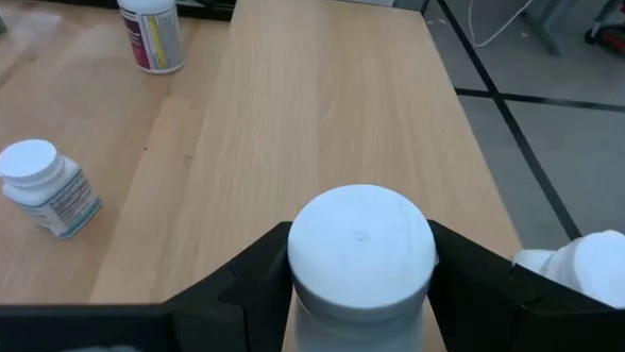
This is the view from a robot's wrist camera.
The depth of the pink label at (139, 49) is 44.8 centimeters.
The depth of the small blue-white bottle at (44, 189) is 27.4 centimeters.
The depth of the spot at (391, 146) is 23.7 centimeters.
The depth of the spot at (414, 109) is 26.6 centimeters.
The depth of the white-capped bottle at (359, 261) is 8.4 centimeters.
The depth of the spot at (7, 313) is 3.6 centimeters.
